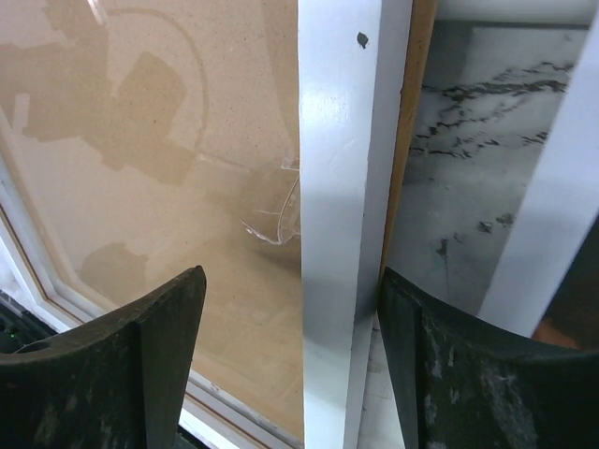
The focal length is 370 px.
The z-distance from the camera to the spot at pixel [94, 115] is 7 inches.
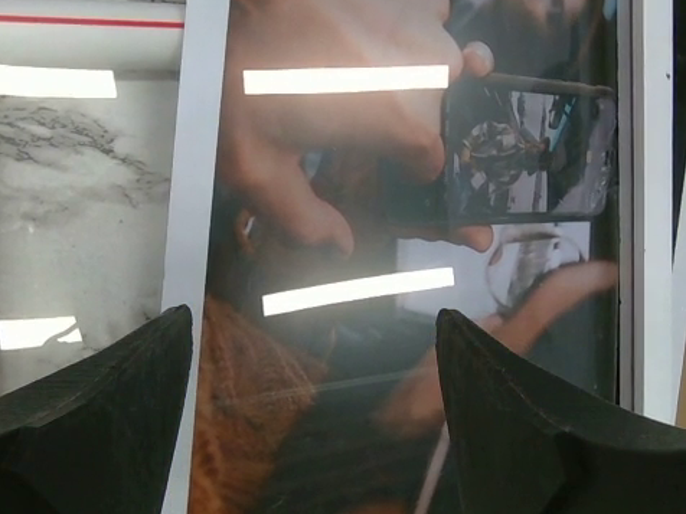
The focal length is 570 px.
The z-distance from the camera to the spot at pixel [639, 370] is 12 inches.
